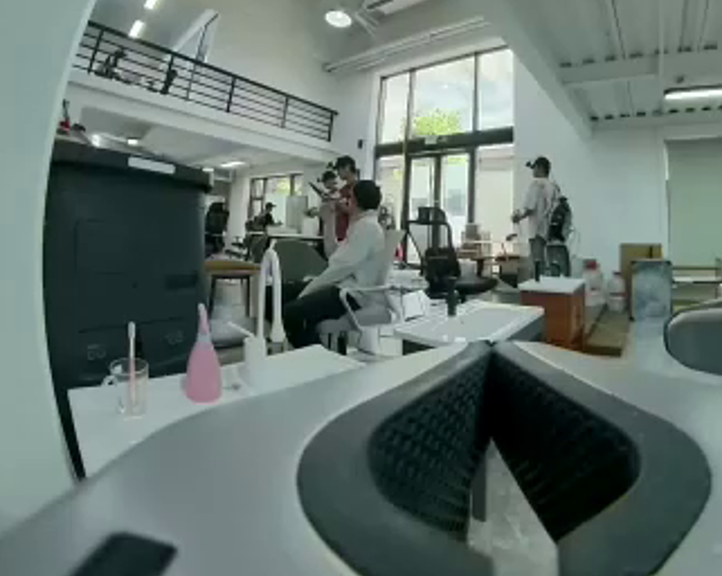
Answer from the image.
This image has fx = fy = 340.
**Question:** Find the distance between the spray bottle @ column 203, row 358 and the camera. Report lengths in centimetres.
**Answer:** 86.2 centimetres

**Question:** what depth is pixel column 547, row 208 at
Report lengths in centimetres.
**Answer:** 279.6 centimetres

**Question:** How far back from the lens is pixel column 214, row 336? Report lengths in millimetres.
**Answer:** 1515 millimetres

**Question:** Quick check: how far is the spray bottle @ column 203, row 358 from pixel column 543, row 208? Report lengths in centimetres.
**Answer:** 298.4 centimetres

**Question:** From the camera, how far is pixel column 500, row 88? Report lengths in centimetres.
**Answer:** 497.3 centimetres

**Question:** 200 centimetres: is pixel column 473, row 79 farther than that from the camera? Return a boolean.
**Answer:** True

